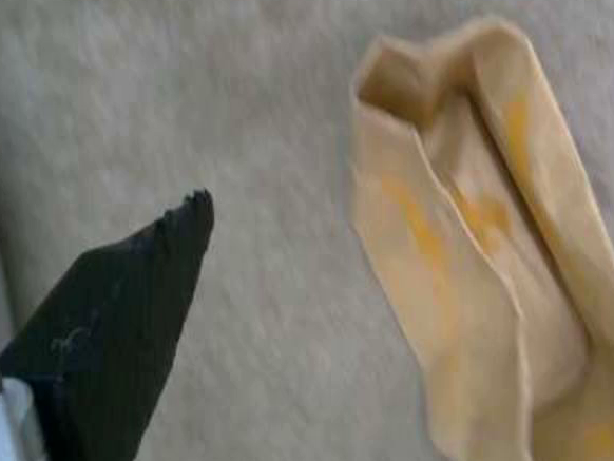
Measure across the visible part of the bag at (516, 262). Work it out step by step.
Physical span ≈ 11.4 cm
Edges: (393, 307), (605, 231)
Span in the image = sqrt((605 - 393)^2 + (307 - 231)^2) = 225 px
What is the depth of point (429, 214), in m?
0.254
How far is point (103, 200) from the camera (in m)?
0.313
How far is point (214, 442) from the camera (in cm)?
29.3
